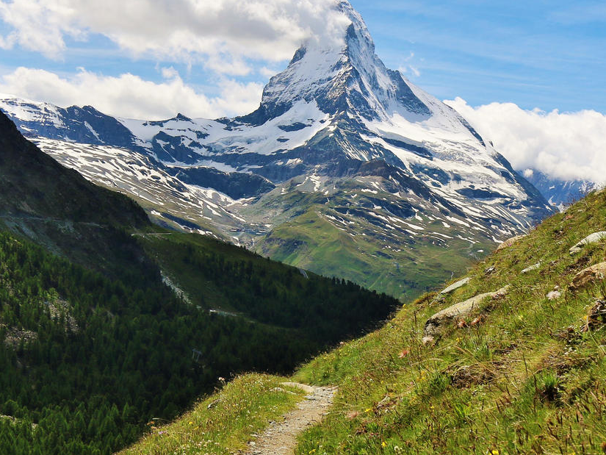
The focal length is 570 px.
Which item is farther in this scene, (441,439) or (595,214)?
(595,214)

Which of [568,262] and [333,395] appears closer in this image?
[568,262]

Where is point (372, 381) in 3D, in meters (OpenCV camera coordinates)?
(2.66, 5.72, 21.42)

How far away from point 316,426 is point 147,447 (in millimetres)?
9522

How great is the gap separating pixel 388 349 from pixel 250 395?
31.3 feet

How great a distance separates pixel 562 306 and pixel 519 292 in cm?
544

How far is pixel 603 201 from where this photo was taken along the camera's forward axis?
2883 cm

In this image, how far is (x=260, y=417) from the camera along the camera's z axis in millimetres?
27220

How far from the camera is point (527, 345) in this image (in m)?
12.1

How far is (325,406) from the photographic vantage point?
93.5 ft

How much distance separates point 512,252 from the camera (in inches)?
1196

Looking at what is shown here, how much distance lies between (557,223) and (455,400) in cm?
2204

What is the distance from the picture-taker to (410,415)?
44.2 ft

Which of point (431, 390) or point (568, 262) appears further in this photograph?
point (568, 262)

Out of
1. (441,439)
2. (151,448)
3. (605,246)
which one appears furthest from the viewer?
(151,448)

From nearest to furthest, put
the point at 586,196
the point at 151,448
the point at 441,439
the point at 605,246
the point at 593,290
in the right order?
1. the point at 441,439
2. the point at 593,290
3. the point at 605,246
4. the point at 151,448
5. the point at 586,196

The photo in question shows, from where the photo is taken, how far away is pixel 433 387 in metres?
13.9

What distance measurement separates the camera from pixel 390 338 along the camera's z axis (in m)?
29.1

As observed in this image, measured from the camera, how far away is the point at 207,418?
27.9 metres

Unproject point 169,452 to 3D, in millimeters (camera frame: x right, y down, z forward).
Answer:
(-4910, 8464, 22729)

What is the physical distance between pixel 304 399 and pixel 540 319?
2075 centimetres

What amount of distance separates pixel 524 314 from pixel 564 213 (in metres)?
20.0

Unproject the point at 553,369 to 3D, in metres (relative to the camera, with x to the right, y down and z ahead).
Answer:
(4.39, 2.47, 9.68)
